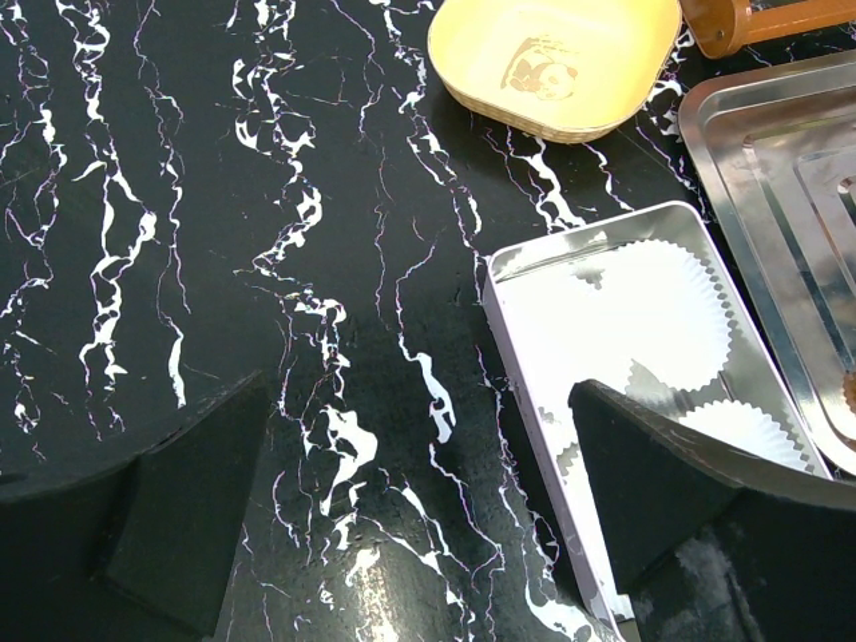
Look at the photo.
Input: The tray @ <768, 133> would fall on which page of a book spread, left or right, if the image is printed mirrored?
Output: Left
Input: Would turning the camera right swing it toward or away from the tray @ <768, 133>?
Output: Toward
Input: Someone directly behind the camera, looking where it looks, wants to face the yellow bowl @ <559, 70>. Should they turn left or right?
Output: Right
